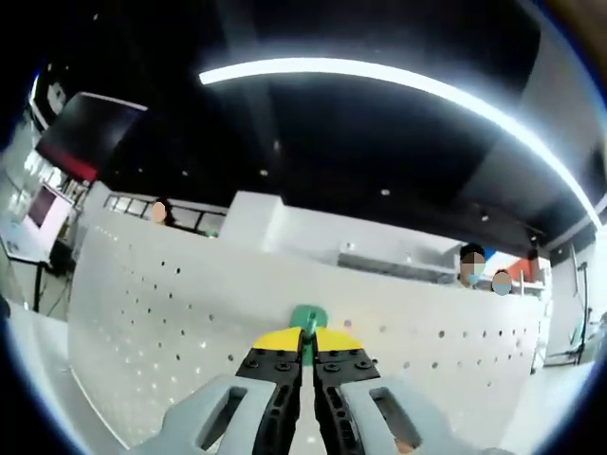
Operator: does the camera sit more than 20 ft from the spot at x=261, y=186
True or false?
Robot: False
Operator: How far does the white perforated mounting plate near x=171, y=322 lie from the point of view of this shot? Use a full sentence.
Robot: In camera coordinates, the white perforated mounting plate near x=171, y=322 has a depth of 0.5 ft.
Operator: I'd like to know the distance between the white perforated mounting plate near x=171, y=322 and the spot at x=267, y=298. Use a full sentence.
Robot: The distance separating the white perforated mounting plate near x=171, y=322 and the spot at x=267, y=298 is roughly 0.3 ft.
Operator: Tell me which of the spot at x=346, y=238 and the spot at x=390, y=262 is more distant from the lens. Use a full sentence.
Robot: Of the spot at x=346, y=238 and the spot at x=390, y=262, the more distant from the viewpoint is the spot at x=346, y=238.
